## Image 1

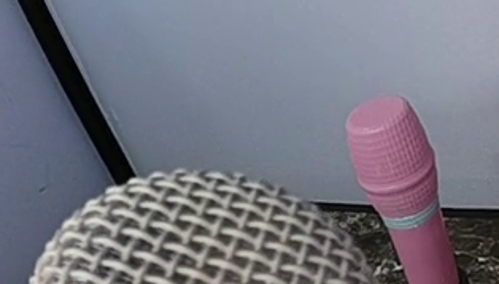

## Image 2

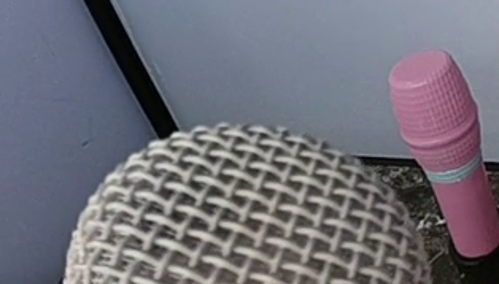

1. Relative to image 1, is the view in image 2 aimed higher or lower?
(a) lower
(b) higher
a
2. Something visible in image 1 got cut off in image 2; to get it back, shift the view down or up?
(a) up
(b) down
a
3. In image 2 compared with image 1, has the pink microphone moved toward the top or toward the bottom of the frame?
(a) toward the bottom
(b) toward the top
b
